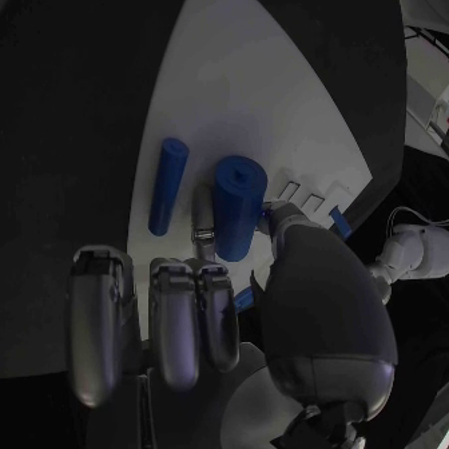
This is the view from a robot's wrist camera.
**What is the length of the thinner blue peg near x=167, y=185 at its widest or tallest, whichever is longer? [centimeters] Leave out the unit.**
5.1

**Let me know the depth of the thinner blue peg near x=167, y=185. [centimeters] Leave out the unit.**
8.8

